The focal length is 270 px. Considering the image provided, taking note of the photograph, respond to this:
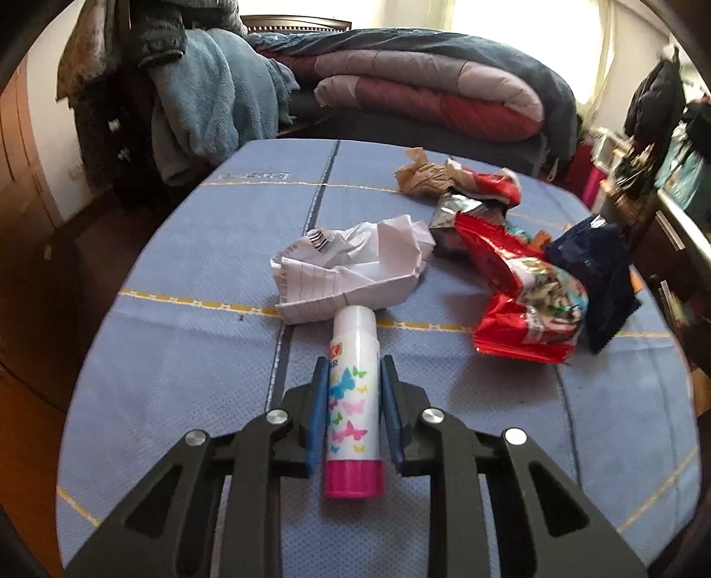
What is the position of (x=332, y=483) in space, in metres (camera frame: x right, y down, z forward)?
(-0.009, 0.069, 0.083)

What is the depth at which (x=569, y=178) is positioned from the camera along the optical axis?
1.87 m

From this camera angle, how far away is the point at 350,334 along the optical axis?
119 mm

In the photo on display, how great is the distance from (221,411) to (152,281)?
0.384 ft

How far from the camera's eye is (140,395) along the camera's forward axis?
108 mm

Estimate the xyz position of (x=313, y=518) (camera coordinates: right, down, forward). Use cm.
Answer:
(-1.8, 9.4, 8.6)

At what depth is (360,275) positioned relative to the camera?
138mm

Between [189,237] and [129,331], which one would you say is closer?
[129,331]

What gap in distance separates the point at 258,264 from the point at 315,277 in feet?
0.21

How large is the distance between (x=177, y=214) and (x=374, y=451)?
0.852 ft

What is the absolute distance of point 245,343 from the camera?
5.43 inches

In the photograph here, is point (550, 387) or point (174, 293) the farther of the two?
point (174, 293)

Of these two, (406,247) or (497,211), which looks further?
(497,211)

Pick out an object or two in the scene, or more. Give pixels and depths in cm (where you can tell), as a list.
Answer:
- dark blue bag (596, 276)
- blue tablecloth (186, 355): 12.8 cm
- red snack wrapper (528, 306): 11.8 cm
- white glue stick (353, 400): 10.0 cm
- silver wrapper (447, 215)

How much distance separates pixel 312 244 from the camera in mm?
141

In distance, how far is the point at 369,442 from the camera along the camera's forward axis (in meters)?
0.09

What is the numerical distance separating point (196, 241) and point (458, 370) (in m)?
0.21

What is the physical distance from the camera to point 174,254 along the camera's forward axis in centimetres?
17.9
